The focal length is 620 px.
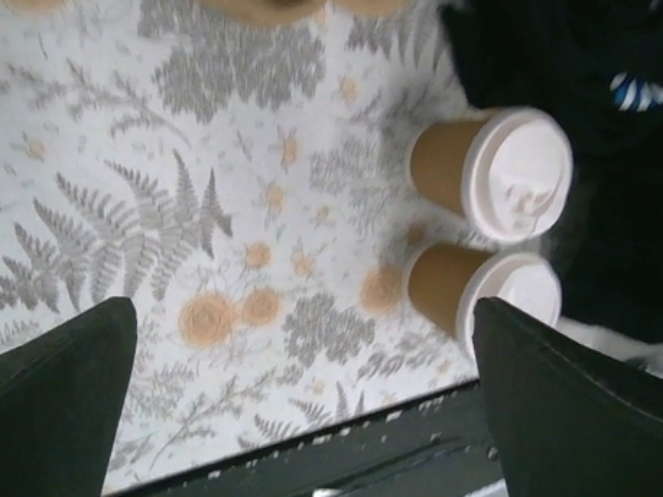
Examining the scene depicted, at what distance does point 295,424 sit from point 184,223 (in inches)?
7.57

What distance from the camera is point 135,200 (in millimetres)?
389

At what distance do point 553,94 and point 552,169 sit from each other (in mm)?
81

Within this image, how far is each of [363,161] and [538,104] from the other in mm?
152

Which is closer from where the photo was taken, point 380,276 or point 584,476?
point 584,476

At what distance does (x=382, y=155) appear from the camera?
1.555ft

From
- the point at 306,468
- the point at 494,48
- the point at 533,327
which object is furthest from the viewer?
the point at 306,468

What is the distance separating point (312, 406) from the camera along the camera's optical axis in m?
0.503

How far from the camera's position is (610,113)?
48.6 centimetres

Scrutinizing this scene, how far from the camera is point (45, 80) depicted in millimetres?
346

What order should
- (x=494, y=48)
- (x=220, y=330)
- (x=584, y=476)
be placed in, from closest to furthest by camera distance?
(x=584, y=476) < (x=220, y=330) < (x=494, y=48)

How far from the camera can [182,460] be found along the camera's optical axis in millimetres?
455

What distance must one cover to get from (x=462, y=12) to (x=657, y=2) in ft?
0.521

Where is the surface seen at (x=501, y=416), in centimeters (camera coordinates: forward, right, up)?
(13.1, 3.5, -3.5)

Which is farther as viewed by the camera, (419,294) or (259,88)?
(419,294)

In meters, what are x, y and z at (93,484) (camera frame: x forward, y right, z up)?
(0.122, -0.047, -0.046)

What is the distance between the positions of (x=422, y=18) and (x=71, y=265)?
30.4 cm

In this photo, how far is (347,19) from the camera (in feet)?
1.409

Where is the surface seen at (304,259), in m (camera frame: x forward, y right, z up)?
(0.463, -0.021, -0.008)

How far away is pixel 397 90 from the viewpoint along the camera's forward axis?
0.466 m

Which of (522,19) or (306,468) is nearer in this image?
(522,19)

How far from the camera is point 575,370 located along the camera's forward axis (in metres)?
0.097

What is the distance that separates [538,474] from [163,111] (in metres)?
0.332
